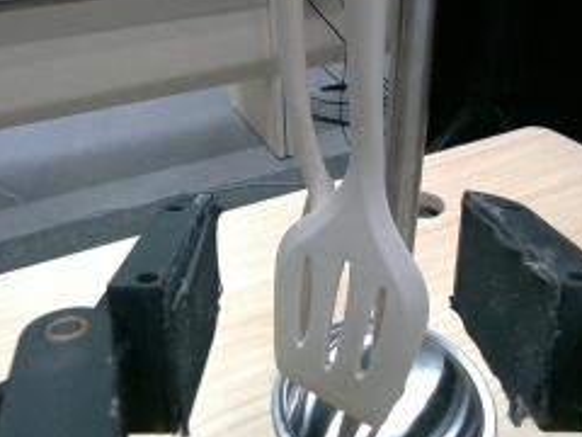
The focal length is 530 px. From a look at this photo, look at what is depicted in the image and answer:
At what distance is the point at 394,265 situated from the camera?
21.9 cm

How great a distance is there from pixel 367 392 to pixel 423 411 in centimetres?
13.0

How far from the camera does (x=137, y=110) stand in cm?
246.5

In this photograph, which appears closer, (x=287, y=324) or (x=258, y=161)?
(x=287, y=324)

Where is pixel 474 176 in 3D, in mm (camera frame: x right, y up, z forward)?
(212, 49, 606)

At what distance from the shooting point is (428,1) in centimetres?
20.4

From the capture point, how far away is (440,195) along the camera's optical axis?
57.4cm

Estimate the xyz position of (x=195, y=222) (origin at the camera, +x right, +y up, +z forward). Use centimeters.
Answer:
(-1.7, -0.1, 9.2)

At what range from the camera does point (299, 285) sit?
247 mm

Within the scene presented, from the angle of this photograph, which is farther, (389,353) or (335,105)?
(335,105)

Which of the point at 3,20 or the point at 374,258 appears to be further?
the point at 3,20

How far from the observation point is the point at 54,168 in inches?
80.68

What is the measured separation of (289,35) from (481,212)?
0.145 meters

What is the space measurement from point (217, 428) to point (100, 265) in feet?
0.703

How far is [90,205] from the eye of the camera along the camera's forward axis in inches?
71.84

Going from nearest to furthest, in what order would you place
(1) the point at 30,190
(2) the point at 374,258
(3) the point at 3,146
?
(2) the point at 374,258, (1) the point at 30,190, (3) the point at 3,146

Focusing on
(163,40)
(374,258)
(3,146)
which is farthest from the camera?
(3,146)

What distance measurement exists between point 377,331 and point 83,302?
0.309 meters

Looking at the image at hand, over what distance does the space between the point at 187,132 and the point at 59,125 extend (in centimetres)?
62.1

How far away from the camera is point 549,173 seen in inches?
23.66

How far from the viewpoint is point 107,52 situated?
5.117 feet

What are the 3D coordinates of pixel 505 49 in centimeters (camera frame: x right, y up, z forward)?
(59.6, 46.8, 143.2)
